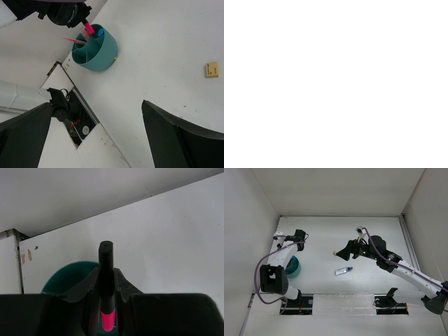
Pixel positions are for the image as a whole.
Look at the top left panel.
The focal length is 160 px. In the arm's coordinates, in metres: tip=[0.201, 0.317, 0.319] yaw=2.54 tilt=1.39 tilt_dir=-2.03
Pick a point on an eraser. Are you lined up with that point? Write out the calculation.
Eraser: pixel (211, 69)
Going straight down, the gripper lands at: (178, 138)
Gap right in the picture ≈ 0.106 m
Gap up in the picture ≈ 0.134 m
Picture right, in the arm's axes = (cos(yaw), sin(yaw)) = (cos(2.54), sin(2.54)) = (-0.824, 0.566)
Picture up, in the arm's axes = (-sin(yaw), cos(yaw)) = (-0.566, -0.824)
Move = gap right × picture right + gap up × picture up = 0.106 × (-0.824, 0.566) + 0.134 × (-0.566, -0.824) = (-0.163, -0.050) m
Goal = tip + move = (0.201, 0.317) + (-0.163, -0.050) = (0.038, 0.267) m
Length of the move = √((-0.163)² + (-0.050)²) = 0.170 m
Lined up (within 0.02 m)? 0.170 ≥ 0.02, so no
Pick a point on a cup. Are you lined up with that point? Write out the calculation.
Cup: pixel (101, 54)
Going straight down, the gripper lands at: (178, 138)
Gap right in the picture ≈ -0.144 m
Gap up in the picture ≈ 0.250 m
Picture right, in the arm's axes = (cos(yaw), sin(yaw)) = (cos(2.54), sin(2.54)) = (-0.824, 0.566)
Picture up, in the arm's axes = (-sin(yaw), cos(yaw)) = (-0.566, -0.824)
Move = gap right × picture right + gap up × picture up = -0.144 × (-0.824, 0.566) + 0.250 × (-0.566, -0.824) = (-0.023, -0.288) m
Goal = tip + move = (0.201, 0.317) + (-0.023, -0.288) = (0.178, 0.029) m
Length of the move = √((-0.023)² + (-0.288)²) = 0.289 m
Lined up (within 0.02 m)? 0.289 ≥ 0.02, so no
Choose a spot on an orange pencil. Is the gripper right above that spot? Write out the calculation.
Orange pencil: pixel (75, 40)
Going straight down, the gripper lands at: (178, 138)
Gap right in the picture ≈ -0.214 m
Gap up in the picture ≈ 0.309 m
Picture right, in the arm's axes = (cos(yaw), sin(yaw)) = (cos(2.54), sin(2.54)) = (-0.824, 0.566)
Picture up, in the arm's axes = (-sin(yaw), cos(yaw)) = (-0.566, -0.824)
Move = gap right × picture right + gap up × picture up = -0.214 × (-0.824, 0.566) + 0.309 × (-0.566, -0.824) = (0.001, -0.376) m
Goal = tip + move = (0.201, 0.317) + (0.001, -0.376) = (0.202, -0.059) m
Length of the move = √(0.001² + (-0.376)²) = 0.376 m
Lined up (within 0.02 m)? 0.376 ≥ 0.02, so no
